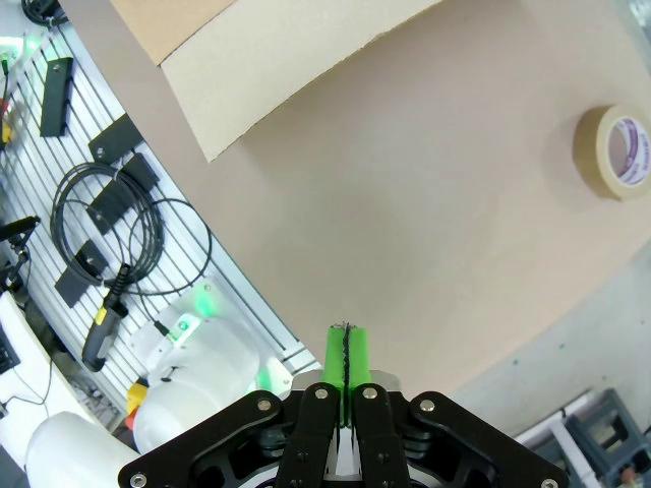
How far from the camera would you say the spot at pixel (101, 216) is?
Approximately 21.7 inches.
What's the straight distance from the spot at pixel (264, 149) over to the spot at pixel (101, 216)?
Looks like 14.5 inches.
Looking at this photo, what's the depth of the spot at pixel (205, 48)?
Roughly 9.8 inches from the viewpoint.
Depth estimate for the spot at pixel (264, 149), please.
Close to 15.0 inches.
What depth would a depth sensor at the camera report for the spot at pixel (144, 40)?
The camera is 10.3 inches from the spot at pixel (144, 40).
